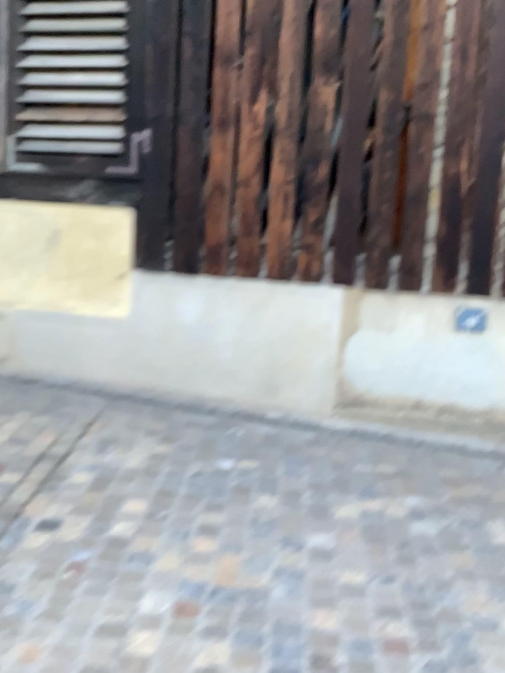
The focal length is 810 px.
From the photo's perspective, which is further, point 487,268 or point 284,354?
point 284,354

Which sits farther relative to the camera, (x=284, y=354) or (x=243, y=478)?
(x=284, y=354)

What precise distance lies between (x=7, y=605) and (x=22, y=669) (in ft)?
0.97

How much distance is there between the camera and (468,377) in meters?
4.18

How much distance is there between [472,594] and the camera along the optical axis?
274 centimetres

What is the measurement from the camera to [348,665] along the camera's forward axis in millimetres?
2308

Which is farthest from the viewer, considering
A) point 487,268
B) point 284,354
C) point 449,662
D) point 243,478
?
point 284,354

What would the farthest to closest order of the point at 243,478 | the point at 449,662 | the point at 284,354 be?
1. the point at 284,354
2. the point at 243,478
3. the point at 449,662

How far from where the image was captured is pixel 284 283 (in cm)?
426

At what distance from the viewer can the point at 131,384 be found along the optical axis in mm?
4501

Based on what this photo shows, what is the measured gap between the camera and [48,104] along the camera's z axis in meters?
4.30

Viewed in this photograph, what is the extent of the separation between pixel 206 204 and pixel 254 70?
0.74 m

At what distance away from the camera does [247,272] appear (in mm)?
4278

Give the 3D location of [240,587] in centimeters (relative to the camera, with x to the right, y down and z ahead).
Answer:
(-4, 81, 268)

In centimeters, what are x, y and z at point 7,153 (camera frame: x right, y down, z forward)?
(-134, -100, 439)

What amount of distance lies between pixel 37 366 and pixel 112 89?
159cm

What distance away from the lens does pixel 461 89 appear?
3925 millimetres

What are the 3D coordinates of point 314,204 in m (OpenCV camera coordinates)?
(0.32, -0.68, 4.15)

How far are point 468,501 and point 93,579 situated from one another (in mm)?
1678

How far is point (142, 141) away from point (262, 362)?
4.40 ft

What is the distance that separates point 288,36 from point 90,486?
7.84ft

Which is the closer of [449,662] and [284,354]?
[449,662]

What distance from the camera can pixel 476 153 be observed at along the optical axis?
3.97 meters
